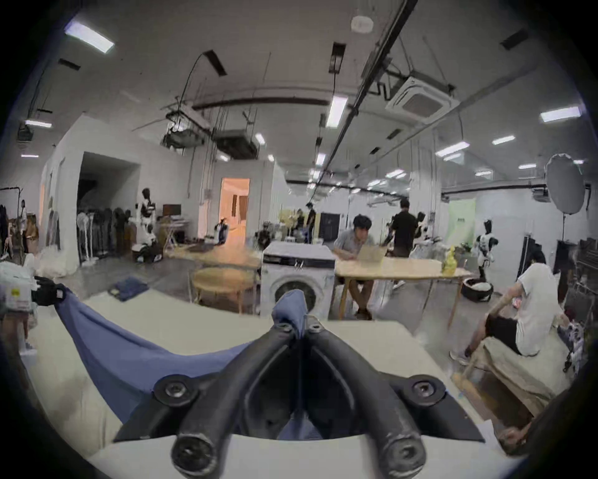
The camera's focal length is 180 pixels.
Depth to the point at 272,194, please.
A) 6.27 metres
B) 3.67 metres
A
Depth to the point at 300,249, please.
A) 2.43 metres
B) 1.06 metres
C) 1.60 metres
C
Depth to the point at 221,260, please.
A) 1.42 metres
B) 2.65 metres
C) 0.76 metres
A
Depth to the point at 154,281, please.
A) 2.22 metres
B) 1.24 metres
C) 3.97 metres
A
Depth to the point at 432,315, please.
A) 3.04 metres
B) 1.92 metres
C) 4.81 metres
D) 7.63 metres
B
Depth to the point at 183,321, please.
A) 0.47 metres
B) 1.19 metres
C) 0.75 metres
C
